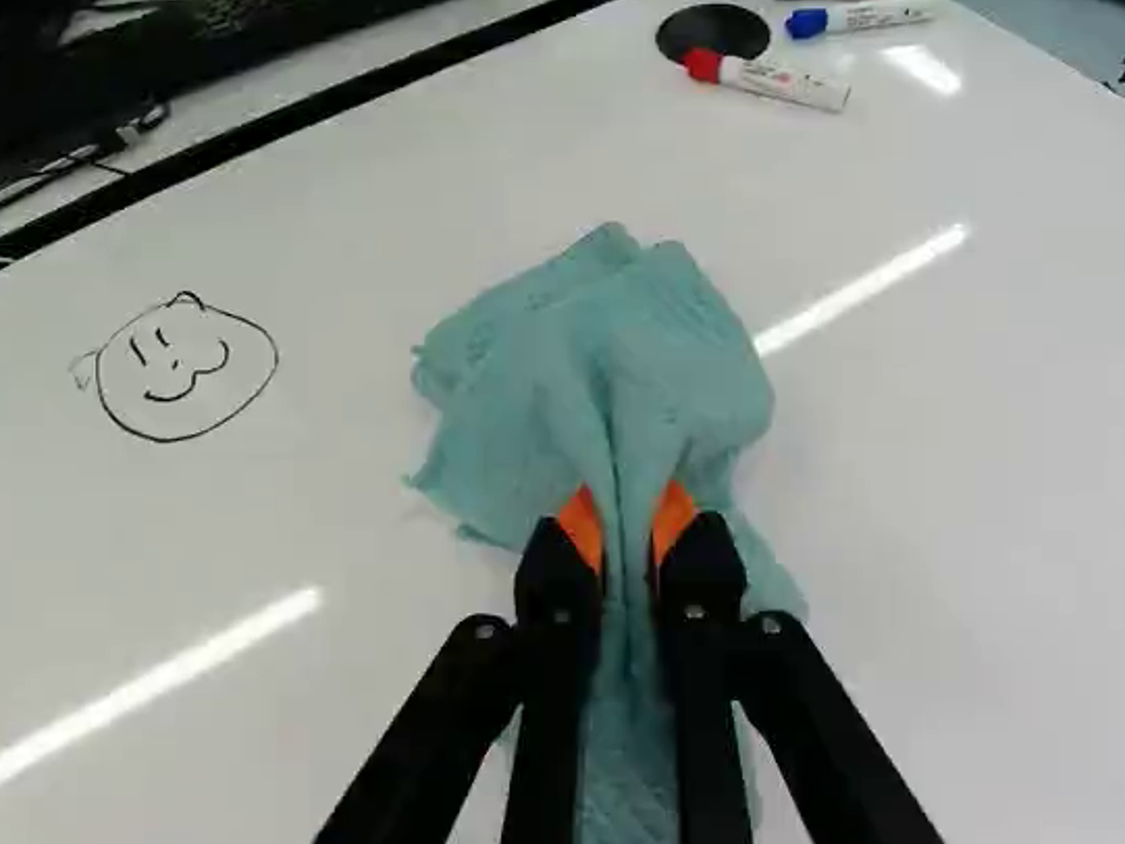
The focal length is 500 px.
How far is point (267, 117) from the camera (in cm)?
37.7
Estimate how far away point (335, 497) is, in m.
0.244
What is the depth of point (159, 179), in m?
0.360
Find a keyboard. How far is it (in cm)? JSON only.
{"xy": [140, 73], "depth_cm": 37.4}
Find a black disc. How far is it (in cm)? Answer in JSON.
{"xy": [730, 32], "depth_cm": 39.2}
